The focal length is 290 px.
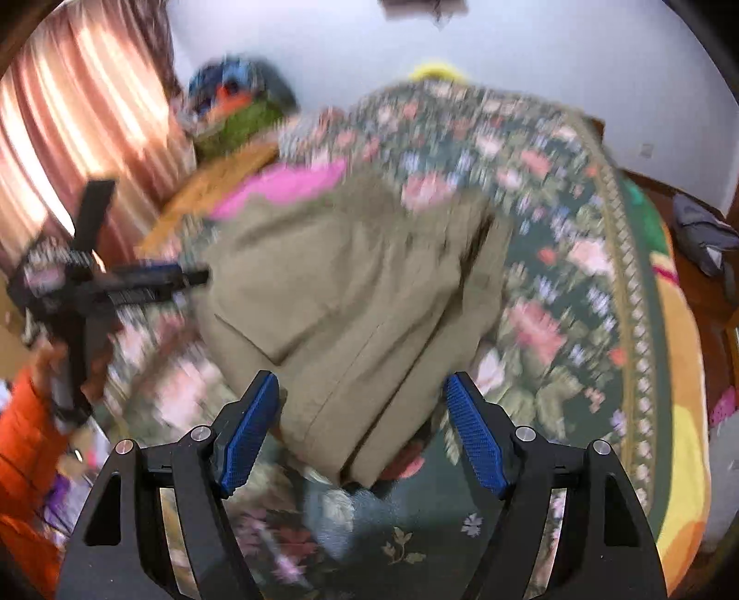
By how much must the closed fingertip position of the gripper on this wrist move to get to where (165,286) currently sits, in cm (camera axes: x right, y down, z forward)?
(-13.6, -5.0, 3.4)

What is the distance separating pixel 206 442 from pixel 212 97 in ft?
6.454

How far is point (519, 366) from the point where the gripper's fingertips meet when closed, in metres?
0.095

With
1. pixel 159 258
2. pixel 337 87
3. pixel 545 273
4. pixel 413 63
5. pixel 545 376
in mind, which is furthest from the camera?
pixel 337 87

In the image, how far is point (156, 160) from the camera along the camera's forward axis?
126.4 cm

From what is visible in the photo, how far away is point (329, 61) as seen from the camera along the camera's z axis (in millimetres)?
1164

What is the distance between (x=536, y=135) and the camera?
1.077 feet

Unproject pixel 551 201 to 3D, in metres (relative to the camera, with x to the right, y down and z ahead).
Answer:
(0.230, -0.127, 0.271)

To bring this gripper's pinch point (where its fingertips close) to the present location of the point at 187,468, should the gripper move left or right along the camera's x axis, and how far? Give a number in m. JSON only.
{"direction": "left", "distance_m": 0.047}

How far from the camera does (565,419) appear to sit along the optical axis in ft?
0.422

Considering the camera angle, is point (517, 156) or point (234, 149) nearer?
point (517, 156)

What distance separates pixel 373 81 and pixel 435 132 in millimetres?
1302

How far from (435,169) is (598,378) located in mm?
300

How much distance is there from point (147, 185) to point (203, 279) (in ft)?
5.706

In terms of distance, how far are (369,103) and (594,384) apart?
772mm

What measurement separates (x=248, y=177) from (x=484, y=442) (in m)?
0.860

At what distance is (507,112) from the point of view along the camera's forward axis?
399 mm

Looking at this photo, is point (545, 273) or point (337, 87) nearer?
point (545, 273)

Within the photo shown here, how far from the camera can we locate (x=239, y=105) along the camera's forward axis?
49.10 inches

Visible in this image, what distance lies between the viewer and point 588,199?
0.256 m

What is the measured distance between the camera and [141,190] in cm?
121.0

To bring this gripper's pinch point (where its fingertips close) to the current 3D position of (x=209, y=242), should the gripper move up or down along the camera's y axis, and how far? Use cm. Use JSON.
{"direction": "up", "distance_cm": 13.0}

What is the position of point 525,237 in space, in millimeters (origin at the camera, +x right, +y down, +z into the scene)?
(169, -71, 253)

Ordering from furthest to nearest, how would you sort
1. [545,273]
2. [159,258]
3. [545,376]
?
[159,258] → [545,273] → [545,376]

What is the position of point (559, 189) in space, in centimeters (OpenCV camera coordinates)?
(25.1, -14.9, 27.5)

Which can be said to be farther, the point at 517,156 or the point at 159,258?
the point at 159,258

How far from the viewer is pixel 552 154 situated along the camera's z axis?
0.298 metres
